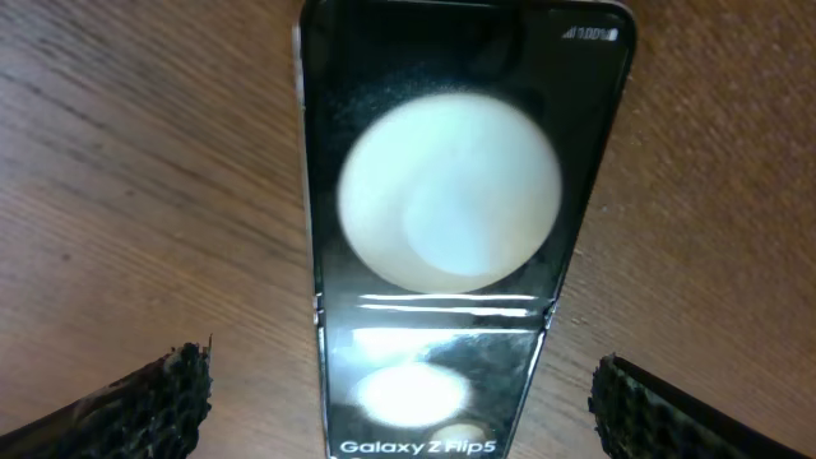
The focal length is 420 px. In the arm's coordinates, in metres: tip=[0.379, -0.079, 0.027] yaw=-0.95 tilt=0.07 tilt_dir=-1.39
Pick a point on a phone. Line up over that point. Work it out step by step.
Phone: at (460, 91)
Going straight down, the gripper lands at: (399, 290)
Error right in the picture ≈ 0.014 m
Error up in the picture ≈ 0.058 m
Picture right, in the arm's axes = (cos(yaw), sin(yaw)) = (cos(-0.95), sin(-0.95)) = (0.582, -0.813)
Picture up, in the arm's axes = (-sin(yaw), cos(yaw)) = (0.813, 0.582)
Move = error right · picture right + error up · picture up = 0.014 · (0.582, -0.813) + 0.058 · (0.813, 0.582) = (0.055, 0.022) m
New position = tip + move = (0.379, -0.079) + (0.055, 0.022) = (0.434, -0.057) m
Length of the move = √(0.055² + 0.022²) = 0.059 m
Lined up to begin with (within 0.02 m)? 0.059 ≥ 0.02, so no
